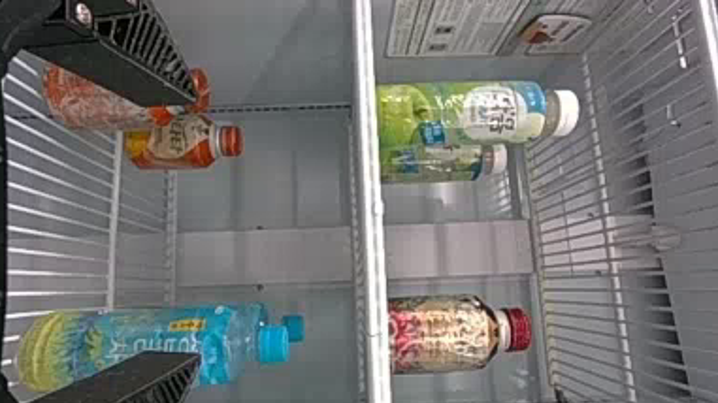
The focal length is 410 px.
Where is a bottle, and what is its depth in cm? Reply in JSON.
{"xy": [449, 334], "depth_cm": 33.5}
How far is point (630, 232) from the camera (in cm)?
60.3
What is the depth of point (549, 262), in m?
0.618
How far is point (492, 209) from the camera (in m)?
0.661
